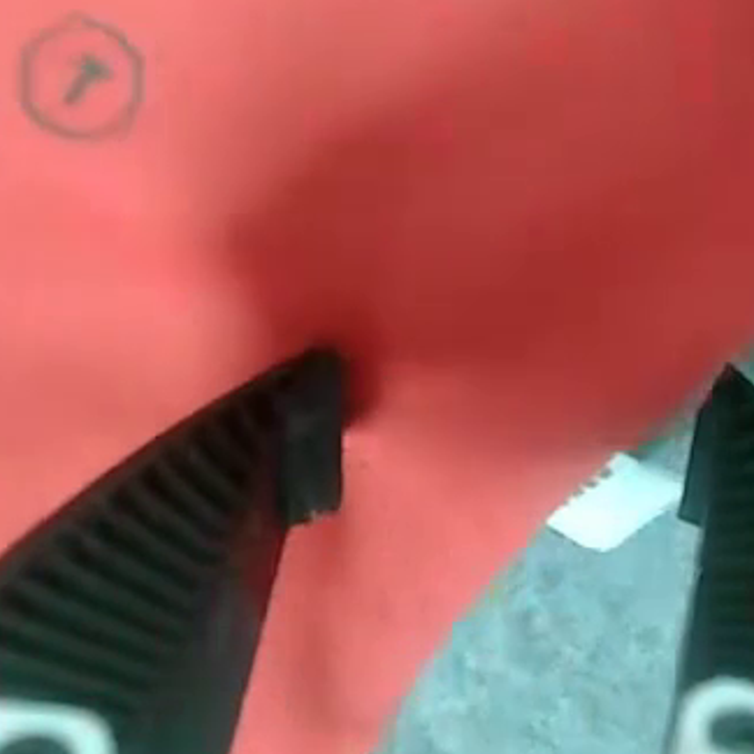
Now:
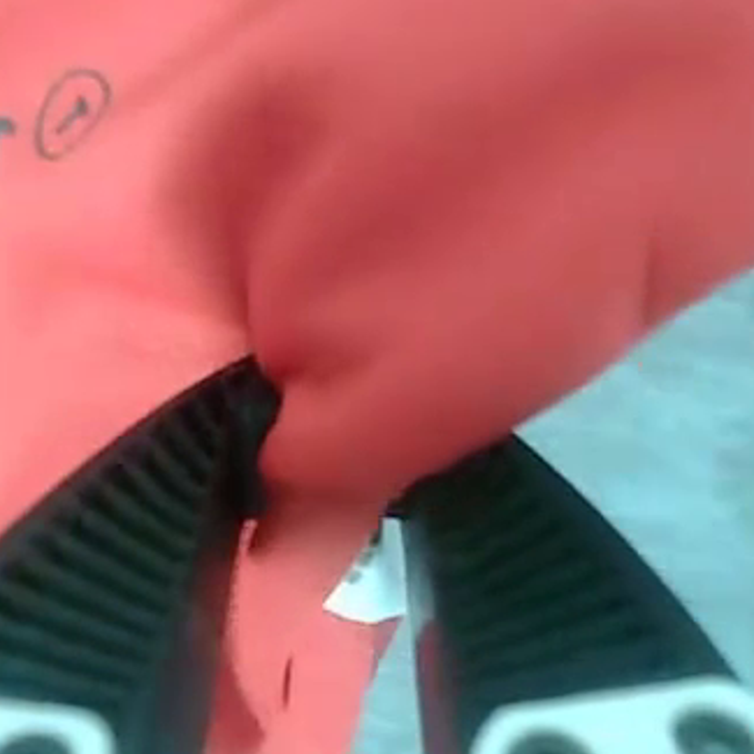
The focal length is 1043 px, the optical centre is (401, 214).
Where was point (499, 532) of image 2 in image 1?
on the gripper
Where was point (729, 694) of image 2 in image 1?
on the gripper
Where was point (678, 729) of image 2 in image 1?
on the gripper
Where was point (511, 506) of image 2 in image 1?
on the gripper
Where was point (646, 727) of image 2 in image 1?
on the gripper
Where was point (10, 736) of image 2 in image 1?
on the gripper
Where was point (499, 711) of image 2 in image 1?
on the gripper
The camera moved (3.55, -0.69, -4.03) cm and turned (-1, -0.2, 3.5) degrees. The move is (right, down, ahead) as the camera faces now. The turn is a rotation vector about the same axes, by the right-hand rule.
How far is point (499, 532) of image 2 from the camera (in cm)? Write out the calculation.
Same point in image 1: it moves with the camera, so can't triangulate
Depth: about 10.0 cm
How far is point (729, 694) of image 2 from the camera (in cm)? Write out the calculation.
Same point in image 1: it moves with the camera, so can't triangulate
Depth: about 7.7 cm
